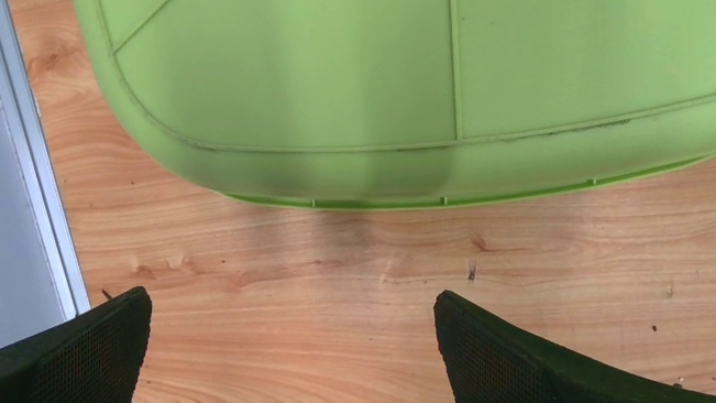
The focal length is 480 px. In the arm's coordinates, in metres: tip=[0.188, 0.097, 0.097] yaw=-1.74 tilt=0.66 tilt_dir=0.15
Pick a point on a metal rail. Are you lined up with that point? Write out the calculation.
Metal rail: pixel (23, 153)
Where the gripper would land if it went straight down: (336, 232)
Gap right in the image: about -0.221 m
Gap up in the image: about 0.027 m
Image right, in the arm's axes = (cos(yaw), sin(yaw)) = (cos(-1.74), sin(-1.74)) = (-0.168, -0.986)
Image up, in the arm's axes = (-sin(yaw), cos(yaw)) = (0.986, -0.168)
Move = gap right * image right + gap up * image up = -0.221 * (-0.168, -0.986) + 0.027 * (0.986, -0.168) = (0.064, 0.213) m
Target = tip + move = (0.188, 0.097) + (0.064, 0.213) = (0.252, 0.310) m
Length of the move = sqrt(0.064^2 + 0.213^2) = 0.222 m
Lined up (within 0.02 m)? 0.222 >= 0.02, so no
